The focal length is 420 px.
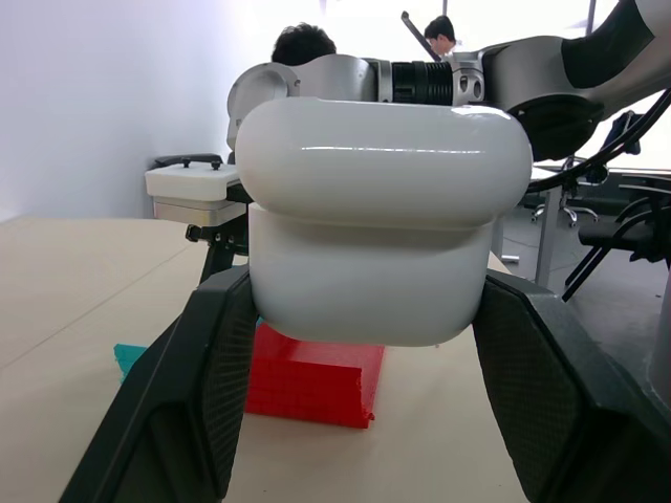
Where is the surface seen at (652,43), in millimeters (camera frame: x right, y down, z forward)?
(190, -126, 244)

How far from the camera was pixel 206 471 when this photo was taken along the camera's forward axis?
65mm

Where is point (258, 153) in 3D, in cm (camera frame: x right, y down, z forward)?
(-1.4, -1.8, 7.4)

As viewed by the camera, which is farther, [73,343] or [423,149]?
[73,343]

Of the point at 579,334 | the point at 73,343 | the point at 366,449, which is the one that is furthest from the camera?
the point at 73,343

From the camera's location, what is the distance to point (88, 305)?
43.2 centimetres

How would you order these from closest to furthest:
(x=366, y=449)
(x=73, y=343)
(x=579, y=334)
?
(x=579, y=334) → (x=366, y=449) → (x=73, y=343)

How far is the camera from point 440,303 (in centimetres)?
8.3

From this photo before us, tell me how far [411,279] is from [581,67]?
0.262 m

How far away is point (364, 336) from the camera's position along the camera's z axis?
8.8 cm

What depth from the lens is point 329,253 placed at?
82 mm

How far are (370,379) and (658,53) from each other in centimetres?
26.9

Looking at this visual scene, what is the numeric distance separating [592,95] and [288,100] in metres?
0.267

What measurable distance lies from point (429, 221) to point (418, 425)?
217mm

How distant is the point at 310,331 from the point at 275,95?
8.31 inches

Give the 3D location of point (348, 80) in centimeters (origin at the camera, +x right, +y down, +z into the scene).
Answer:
(0.9, -11.3, 26.8)

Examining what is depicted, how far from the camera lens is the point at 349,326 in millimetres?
87

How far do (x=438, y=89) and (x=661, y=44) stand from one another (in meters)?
0.129

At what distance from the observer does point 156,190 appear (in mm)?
206

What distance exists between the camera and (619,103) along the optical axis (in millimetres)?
270

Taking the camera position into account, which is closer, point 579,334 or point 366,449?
point 579,334

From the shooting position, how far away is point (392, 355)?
33.2 centimetres

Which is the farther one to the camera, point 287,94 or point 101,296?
point 101,296
